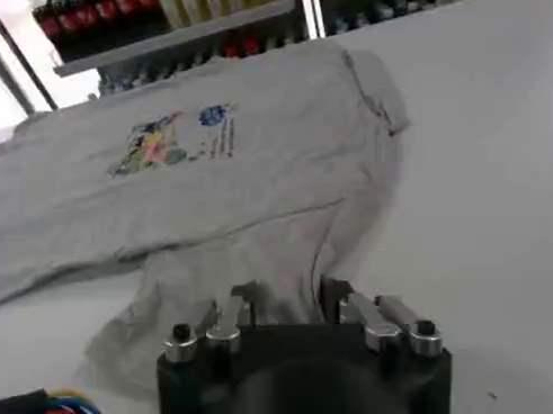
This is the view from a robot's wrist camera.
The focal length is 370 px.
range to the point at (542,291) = 200 mm.
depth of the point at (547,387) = 168 mm.
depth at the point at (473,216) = 249 mm.
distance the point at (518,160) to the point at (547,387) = 169 mm.
